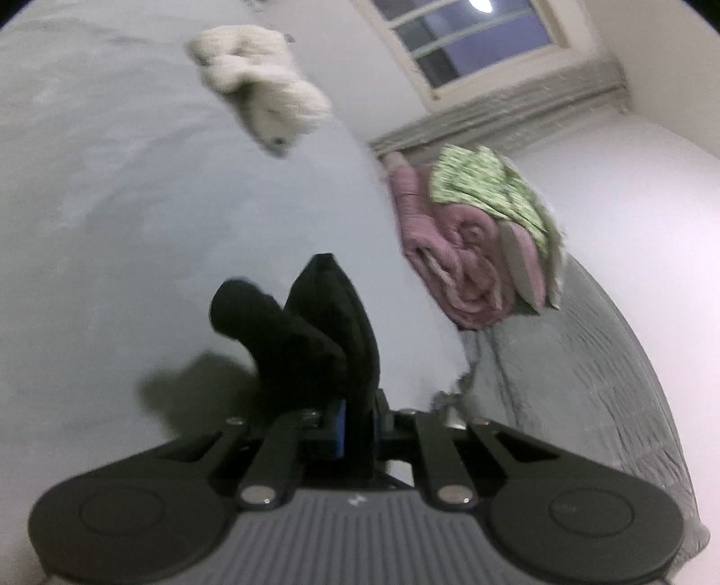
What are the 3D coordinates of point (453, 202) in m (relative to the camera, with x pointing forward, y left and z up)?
(0.970, -0.297, 0.356)

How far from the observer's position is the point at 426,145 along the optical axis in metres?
2.062

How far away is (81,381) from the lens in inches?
5.03

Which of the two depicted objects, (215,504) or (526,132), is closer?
(215,504)

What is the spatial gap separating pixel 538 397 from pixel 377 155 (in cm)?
182.9

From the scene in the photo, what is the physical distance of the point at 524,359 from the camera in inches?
41.32

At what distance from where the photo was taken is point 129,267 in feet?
0.593

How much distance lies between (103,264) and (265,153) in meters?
0.338

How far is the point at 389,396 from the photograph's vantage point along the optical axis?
46.4 centimetres

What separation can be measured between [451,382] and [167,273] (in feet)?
2.383

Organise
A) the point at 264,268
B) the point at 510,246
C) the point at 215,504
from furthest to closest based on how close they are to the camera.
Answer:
the point at 510,246, the point at 264,268, the point at 215,504

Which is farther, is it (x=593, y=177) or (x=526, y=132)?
(x=526, y=132)

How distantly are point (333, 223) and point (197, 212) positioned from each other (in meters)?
0.320

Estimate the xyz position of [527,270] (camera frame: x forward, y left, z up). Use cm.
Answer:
(101.4, -56.2, 15.9)

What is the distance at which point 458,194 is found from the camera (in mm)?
982

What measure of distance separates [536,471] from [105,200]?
26.6 centimetres

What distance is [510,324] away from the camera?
1.166 meters

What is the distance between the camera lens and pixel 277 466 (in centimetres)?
7.3

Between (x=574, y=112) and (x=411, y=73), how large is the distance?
1.264 metres

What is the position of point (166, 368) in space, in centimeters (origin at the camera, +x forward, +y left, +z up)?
(18.4, 11.7, -3.1)

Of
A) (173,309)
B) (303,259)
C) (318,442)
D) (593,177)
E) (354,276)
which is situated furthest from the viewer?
(593,177)

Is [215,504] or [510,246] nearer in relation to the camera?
[215,504]

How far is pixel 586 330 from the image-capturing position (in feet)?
3.398
